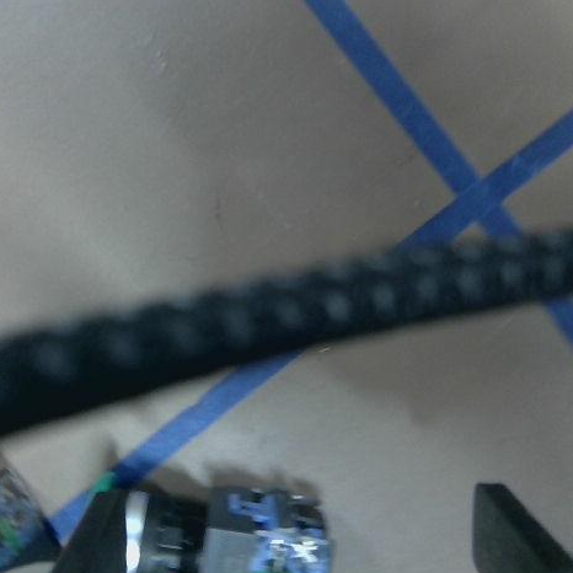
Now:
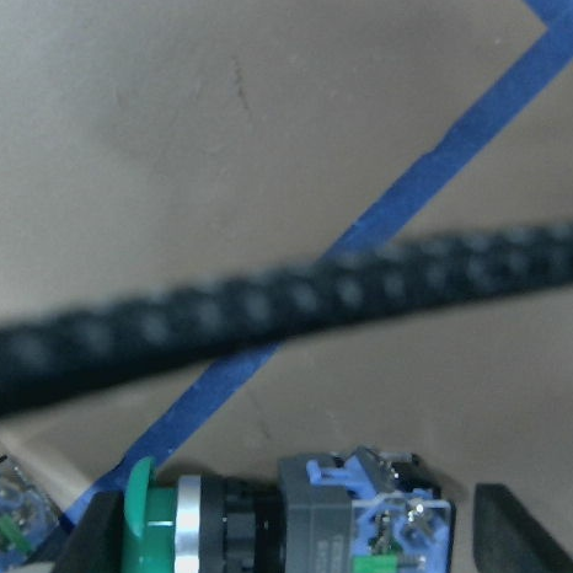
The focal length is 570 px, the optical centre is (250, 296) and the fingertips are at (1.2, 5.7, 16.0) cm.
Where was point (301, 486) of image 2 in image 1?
[221, 512]
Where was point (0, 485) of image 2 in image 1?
[1, 493]
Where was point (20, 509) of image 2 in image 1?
[14, 514]
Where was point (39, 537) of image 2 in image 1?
[27, 537]
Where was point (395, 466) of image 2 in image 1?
[298, 507]
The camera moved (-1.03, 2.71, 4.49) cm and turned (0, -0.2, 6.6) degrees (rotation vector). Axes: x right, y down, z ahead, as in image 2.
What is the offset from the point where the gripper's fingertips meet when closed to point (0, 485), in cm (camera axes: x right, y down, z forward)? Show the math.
Same point in image 1: (1, 493)
Lens distortion: small
Without the rotation = (1, 493) rotated by (0, 0.2, -6.6) degrees = (28, 520)
Parallax in y = 520 - 485 = 35 px
Pixels from centre = 520 - 296 = 224 px
Depth = (focal length * move down - pixels from centre * move ahead) / parallax = (570 * 2.71 - 224 * 4.49) / 35 = (1544.7 - 1005.76) / 35 = 538.94 / 35 = 15.4 cm
Right of the camera = (x - centre x) * depth / focal length = (0 - 250) * 15.4 / 570 = -6.8 cm
Down from the camera = (y - centre y) * depth / focal length = (485 - 296) * 15.4 / 570 = 5.1 cm
From the fingertips = (right, down, depth) - fingertips = (-6.8, 5.1, 15.4) - (1.2, 5.7, 16.0) = (-8.0, -0.6, -0.6) cm
Would closing now pinch that exact spot? no
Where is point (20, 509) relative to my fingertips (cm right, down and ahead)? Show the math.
Same point in image 1: (14, 514)
Lens distortion: small
Without the rotation = (14, 514) rotated by (0, 0.2, -6.6) degrees = (43, 539)
Parallax in y = 539 - 509 = 30 px
Pixels from centre = 539 - 296 = 243 px
Depth = (focal length * move down - pixels from centre * move ahead) / parallax = (570 * 2.71 - 243 * 4.49) / 30 = (1544.7 - 1091.07) / 30 = 453.63 / 30 = 15.1 cm
Right of the camera = (x - centre x) * depth / focal length = (20 - 250) * 15.1 / 570 = -6.1 cm
Down from the camera = (y - centre y) * depth / focal length = (509 - 296) * 15.1 / 570 = 5.6 cm
From the fingertips = (right, down, depth) - fingertips = (-6.1, 5.6, 15.1) - (1.2, 5.7, 16.0) = (-7.3, -0.1, -0.9) cm
Would closing now pinch that exact spot? no
